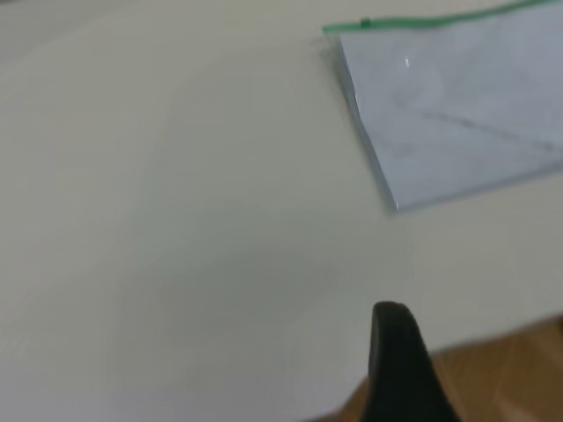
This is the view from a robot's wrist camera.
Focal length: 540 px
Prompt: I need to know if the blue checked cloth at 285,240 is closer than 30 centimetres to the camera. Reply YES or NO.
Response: no blue checked cloth in this image

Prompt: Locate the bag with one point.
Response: 458,106

